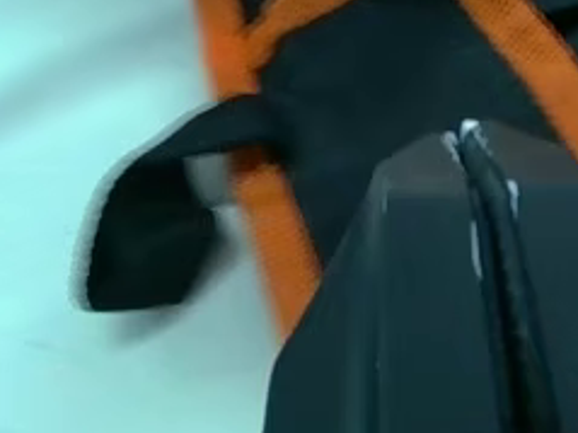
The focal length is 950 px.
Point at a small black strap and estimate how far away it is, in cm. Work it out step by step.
Location: (155, 233)
Opposite edges: (103, 310), (245, 94)
Size in pixels = sqrt((245 - 103)**2 + (310 - 94)**2) = 258 px
Actual size ~ 4.8 cm
Distance = focal length * actual size / size in pixels = 950 * 4.8 / 258 = 17.7 cm
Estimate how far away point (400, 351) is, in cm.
6.1
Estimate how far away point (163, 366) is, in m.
0.16
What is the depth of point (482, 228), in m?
0.07
